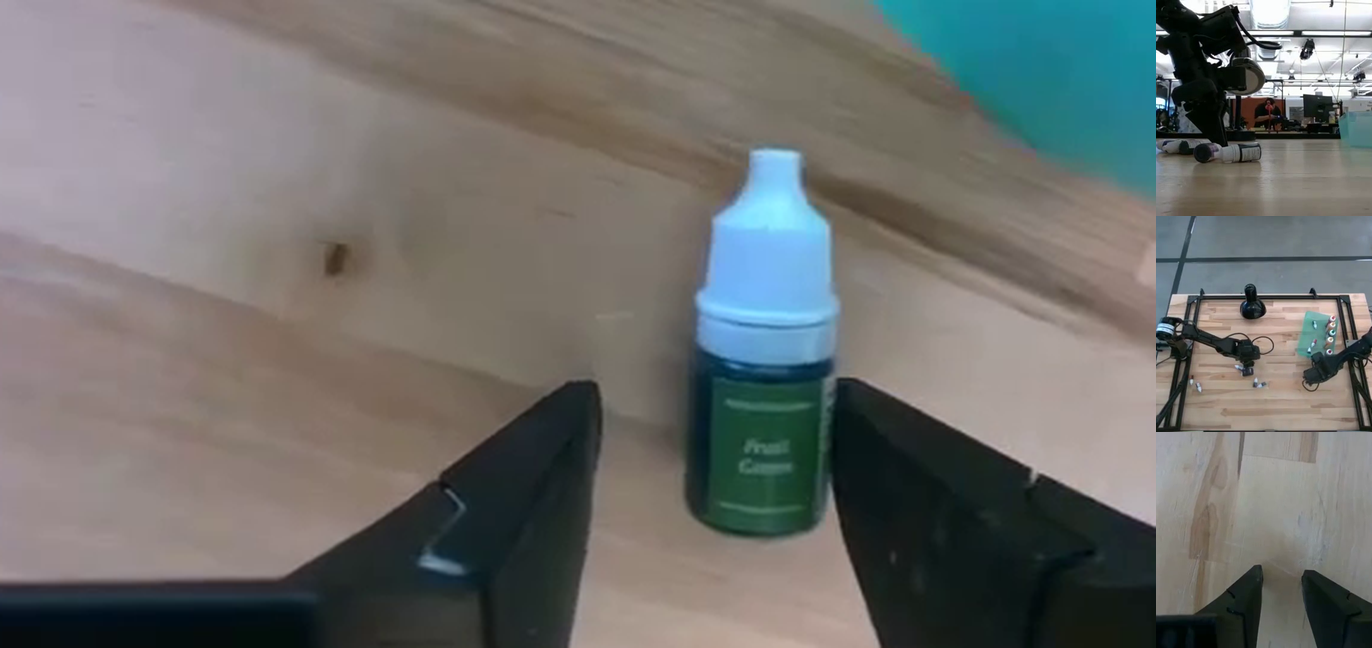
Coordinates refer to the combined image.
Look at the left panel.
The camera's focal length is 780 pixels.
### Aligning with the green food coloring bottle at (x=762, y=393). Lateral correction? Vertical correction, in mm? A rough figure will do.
right 3 / up 12

